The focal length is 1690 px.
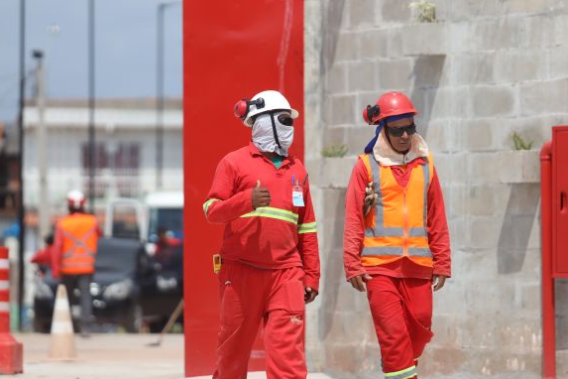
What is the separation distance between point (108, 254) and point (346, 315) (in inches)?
603

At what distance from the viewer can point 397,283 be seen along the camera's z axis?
10.2 m

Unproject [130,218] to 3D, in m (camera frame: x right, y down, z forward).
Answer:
(-4.33, 0.82, 47.52)

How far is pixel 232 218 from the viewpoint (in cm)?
949

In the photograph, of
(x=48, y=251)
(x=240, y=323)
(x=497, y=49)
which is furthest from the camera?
(x=48, y=251)

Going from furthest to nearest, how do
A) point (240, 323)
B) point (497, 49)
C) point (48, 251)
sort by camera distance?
point (48, 251)
point (497, 49)
point (240, 323)

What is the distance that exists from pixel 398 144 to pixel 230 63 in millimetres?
4172

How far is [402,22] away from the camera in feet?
45.0

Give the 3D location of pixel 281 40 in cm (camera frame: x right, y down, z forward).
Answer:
(-3, -126, 1426)

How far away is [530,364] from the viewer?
13014 mm

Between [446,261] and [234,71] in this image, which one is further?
[234,71]

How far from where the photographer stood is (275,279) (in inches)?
381

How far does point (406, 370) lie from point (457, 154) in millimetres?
3703

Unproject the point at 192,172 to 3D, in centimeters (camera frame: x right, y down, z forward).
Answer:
(-77, -15, 1417)

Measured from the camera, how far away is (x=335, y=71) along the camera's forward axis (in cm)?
1415

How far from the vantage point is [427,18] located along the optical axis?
13527mm

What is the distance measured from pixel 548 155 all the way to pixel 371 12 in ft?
6.68

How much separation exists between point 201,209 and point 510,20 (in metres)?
3.04

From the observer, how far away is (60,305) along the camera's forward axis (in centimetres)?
1876

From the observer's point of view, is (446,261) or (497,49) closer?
(446,261)

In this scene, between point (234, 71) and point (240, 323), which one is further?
point (234, 71)

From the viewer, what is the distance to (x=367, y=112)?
33.8 feet

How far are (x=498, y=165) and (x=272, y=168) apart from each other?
12.5 feet
